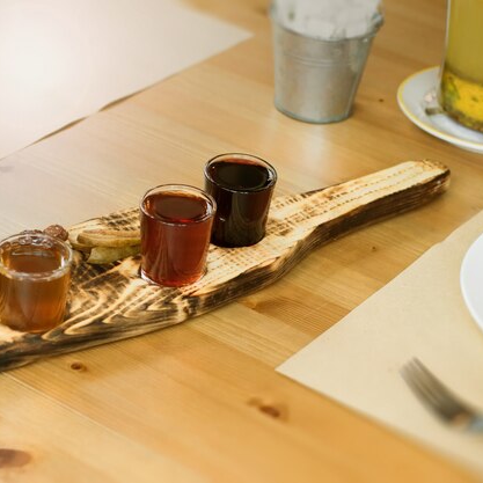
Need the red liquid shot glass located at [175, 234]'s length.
approx. 0.064 m
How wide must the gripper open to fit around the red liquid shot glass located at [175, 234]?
approx. 0.043 m
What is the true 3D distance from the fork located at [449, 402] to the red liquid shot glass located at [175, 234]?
approx. 0.194 m
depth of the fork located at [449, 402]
approx. 0.945 m
